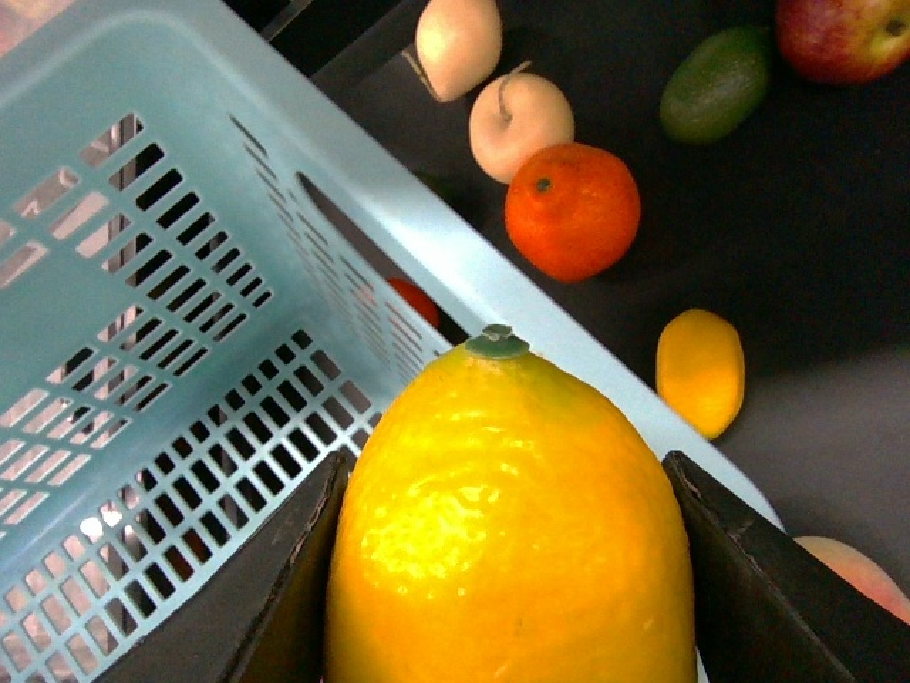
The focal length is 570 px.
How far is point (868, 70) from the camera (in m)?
0.321
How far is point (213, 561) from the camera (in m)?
0.315
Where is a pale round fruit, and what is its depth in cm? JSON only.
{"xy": [519, 125], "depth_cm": 41.7}
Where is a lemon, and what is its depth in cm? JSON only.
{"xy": [511, 528], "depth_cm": 6.9}
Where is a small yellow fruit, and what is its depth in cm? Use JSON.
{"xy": [698, 372], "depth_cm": 34.1}
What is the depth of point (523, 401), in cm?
7.9
